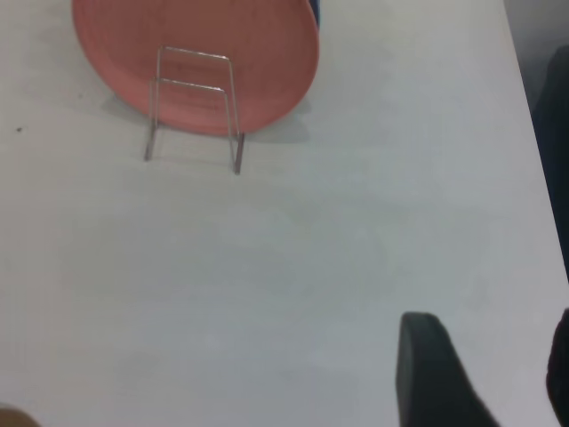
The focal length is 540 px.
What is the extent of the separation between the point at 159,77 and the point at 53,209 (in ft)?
0.500

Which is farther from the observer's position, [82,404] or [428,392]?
[82,404]

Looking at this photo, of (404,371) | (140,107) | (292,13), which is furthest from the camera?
(140,107)

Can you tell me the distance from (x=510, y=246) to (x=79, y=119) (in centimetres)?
42.4

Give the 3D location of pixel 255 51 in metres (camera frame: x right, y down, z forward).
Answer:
(-0.022, -0.150, 0.488)

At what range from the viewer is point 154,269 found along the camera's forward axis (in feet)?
1.484

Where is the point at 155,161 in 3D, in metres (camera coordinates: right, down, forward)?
(-0.116, -0.053, 0.507)

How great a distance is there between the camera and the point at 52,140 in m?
0.505

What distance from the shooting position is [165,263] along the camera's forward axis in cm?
45.6

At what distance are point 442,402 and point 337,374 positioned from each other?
0.350 m

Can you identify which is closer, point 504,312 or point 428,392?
point 428,392

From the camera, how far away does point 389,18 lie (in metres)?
0.653

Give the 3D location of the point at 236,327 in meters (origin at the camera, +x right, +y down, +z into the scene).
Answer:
(-0.034, 0.088, 0.435)

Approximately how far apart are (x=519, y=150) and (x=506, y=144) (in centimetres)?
1.5

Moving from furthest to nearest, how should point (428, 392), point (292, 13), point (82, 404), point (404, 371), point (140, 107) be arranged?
point (140, 107)
point (292, 13)
point (82, 404)
point (404, 371)
point (428, 392)

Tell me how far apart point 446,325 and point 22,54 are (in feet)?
1.594

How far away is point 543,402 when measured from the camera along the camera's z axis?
1.421 feet

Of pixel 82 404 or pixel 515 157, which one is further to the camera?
pixel 515 157

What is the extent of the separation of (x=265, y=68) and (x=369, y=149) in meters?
0.134

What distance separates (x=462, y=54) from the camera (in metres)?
0.635

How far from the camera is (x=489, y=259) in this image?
49.6 cm

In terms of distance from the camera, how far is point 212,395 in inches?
16.00

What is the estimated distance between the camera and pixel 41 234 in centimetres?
45.6
